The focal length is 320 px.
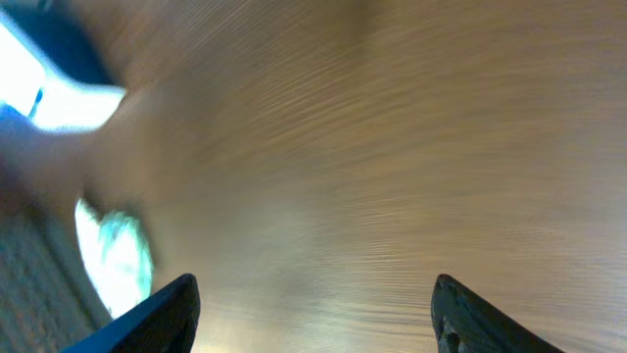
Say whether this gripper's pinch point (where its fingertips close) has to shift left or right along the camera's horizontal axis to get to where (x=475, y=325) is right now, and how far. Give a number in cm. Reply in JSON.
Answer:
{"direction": "right", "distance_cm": 3.7}

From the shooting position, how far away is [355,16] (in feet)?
0.622

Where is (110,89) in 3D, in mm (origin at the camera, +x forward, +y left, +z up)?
(333, 212, 90)

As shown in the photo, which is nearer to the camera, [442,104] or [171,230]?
[442,104]

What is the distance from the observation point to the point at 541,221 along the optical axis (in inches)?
6.80

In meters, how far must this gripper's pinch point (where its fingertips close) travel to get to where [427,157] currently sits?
0.132

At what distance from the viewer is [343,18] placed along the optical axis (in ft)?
0.637

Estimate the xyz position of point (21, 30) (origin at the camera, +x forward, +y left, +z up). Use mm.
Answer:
(288, 264, 132)

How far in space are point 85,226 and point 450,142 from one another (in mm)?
515

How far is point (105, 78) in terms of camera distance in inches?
13.34

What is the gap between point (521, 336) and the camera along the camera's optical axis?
0.198 feet

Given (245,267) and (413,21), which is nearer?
(413,21)

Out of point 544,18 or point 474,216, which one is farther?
point 474,216

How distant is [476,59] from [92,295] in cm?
79.2

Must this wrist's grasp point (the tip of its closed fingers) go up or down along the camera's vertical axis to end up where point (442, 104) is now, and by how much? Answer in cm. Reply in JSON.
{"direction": "up", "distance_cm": 7.5}

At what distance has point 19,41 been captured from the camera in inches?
11.21

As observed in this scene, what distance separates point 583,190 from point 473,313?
135mm

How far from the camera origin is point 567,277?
0.574 ft

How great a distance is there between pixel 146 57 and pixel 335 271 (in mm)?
272

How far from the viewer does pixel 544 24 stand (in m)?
0.145

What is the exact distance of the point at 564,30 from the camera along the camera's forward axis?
14.2 cm

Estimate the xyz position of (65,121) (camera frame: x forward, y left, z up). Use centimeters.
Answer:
(34.1, 26.6, 5.9)

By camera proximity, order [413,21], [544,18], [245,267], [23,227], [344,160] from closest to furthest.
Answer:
[544,18] < [413,21] < [344,160] < [245,267] < [23,227]

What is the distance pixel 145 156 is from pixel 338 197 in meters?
0.257

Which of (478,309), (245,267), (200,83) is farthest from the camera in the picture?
(245,267)

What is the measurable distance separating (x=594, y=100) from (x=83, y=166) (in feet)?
1.930

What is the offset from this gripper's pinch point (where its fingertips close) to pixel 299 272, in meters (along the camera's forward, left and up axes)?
(0.201, 0.010, -0.055)
